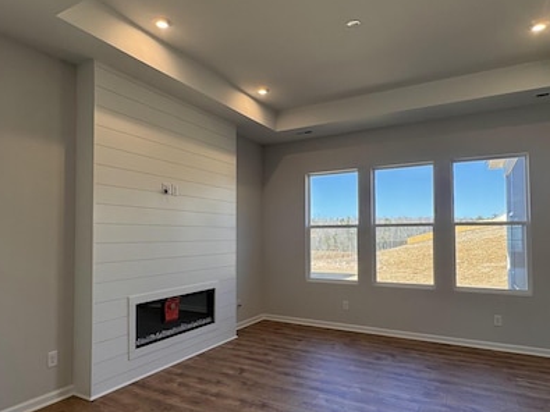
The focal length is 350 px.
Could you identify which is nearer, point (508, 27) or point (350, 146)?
point (508, 27)

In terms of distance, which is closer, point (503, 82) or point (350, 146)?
point (503, 82)

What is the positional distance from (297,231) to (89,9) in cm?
385

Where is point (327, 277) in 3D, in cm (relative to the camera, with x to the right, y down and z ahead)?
(81, 111, 537)

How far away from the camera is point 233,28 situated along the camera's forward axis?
3.13m

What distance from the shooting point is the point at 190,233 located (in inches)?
161

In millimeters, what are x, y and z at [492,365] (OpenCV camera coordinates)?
(2288, 1688, 3663)

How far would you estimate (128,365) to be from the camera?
3.23 metres

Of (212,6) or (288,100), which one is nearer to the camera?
(212,6)

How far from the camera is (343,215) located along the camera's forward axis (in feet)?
17.6

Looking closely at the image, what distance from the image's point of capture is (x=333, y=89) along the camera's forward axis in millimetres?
4458

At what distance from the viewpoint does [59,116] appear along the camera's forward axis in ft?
10.2

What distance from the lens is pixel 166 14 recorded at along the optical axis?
292cm

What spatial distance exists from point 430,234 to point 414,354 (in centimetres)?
157

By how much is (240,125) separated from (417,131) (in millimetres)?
2396

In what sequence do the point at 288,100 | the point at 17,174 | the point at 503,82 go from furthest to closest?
the point at 288,100
the point at 503,82
the point at 17,174

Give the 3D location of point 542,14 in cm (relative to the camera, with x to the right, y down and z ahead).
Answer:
(213, -152, 295)

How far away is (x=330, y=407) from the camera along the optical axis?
2.78m

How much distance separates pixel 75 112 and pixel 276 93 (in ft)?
7.63

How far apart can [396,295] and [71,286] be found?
12.8 feet

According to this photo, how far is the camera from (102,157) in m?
3.13

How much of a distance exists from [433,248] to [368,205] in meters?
1.06

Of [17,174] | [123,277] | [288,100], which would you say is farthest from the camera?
[288,100]
